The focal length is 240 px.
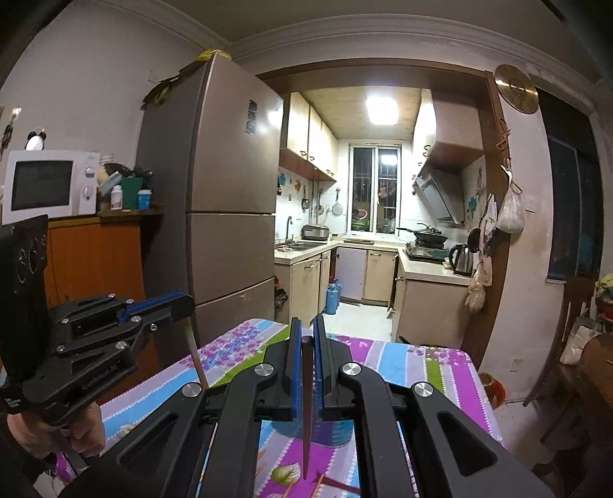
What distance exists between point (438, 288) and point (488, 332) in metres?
0.448

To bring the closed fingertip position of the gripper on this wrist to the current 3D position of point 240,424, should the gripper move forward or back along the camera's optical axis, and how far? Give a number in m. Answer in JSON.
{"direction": "back", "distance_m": 0.079}

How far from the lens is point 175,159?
77.1 cm

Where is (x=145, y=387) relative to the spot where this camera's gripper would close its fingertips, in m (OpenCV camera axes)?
(-0.361, 0.249, 0.255)

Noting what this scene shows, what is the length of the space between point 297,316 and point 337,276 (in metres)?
1.283

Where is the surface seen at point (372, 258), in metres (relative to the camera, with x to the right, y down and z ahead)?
(0.831, -0.027, 2.866)

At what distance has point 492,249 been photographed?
102.9 cm

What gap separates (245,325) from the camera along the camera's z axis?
77.9cm

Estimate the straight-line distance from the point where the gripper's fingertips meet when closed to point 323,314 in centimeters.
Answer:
263.9

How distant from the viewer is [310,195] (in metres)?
3.345

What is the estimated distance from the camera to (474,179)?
4.595ft

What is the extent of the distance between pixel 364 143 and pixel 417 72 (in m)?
2.248

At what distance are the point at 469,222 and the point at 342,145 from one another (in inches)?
91.18

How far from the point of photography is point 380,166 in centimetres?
317.6

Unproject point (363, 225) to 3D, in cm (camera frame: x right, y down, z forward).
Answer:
(85.6, -53.4, 342.2)

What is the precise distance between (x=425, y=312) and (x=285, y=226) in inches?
71.62

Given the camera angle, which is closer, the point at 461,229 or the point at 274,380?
the point at 274,380

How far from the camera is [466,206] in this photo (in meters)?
1.628

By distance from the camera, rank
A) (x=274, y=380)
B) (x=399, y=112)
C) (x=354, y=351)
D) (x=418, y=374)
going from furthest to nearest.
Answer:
(x=399, y=112)
(x=354, y=351)
(x=418, y=374)
(x=274, y=380)

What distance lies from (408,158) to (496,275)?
8.279ft

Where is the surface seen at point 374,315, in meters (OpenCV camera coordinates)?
(0.823, 0.650, 2.686)

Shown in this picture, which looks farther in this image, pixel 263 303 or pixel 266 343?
pixel 263 303

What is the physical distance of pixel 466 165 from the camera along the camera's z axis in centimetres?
149.3

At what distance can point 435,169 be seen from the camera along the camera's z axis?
5.698ft

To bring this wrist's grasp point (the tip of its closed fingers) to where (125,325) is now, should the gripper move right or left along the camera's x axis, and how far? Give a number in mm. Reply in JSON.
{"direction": "left", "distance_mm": 115}

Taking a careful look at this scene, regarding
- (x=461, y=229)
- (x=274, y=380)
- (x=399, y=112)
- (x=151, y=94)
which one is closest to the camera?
(x=274, y=380)

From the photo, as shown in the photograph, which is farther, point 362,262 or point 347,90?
point 362,262
